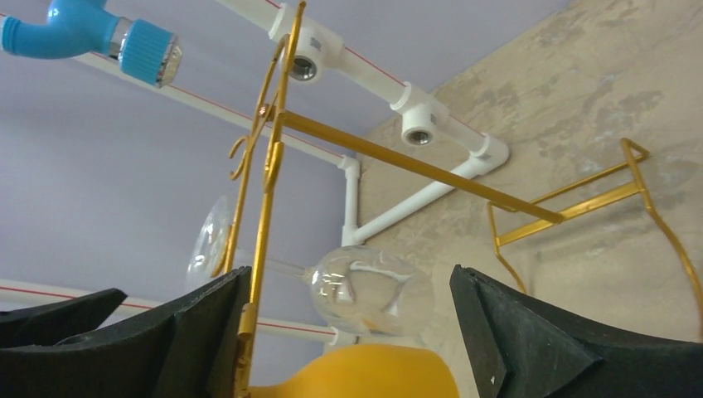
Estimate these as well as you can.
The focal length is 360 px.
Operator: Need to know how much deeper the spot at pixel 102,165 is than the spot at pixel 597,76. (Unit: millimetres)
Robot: 222
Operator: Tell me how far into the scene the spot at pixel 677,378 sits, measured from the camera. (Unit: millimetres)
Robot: 49
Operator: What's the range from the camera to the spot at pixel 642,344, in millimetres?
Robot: 61
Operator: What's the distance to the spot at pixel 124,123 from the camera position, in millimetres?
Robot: 652
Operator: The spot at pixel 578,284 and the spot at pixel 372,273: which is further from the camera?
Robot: spot at pixel 578,284
